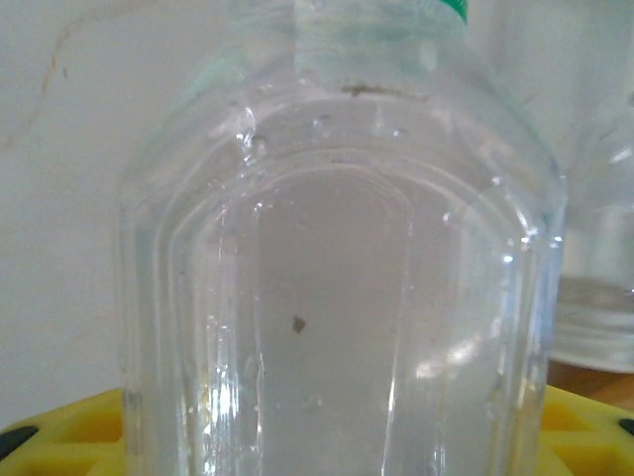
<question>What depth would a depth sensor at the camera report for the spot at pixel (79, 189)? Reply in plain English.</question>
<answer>From where the picture was taken, the spot at pixel (79, 189) is about 14.7 cm away.</answer>
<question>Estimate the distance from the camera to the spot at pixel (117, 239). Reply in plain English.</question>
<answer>Seen from the camera, the spot at pixel (117, 239) lies at a depth of 14.8 cm.</answer>
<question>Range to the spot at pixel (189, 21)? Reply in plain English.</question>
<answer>The spot at pixel (189, 21) has a depth from the camera of 15.7 cm.</answer>
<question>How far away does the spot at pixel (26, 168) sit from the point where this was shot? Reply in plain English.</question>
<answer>The spot at pixel (26, 168) appears at a camera distance of 14.6 cm.</answer>
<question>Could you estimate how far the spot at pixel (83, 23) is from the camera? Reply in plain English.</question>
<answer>The spot at pixel (83, 23) lies at roughly 15.2 cm from the camera.</answer>
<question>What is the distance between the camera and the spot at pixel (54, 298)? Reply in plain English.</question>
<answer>Relative to the camera, the spot at pixel (54, 298) sits at a depth of 14.4 cm.</answer>
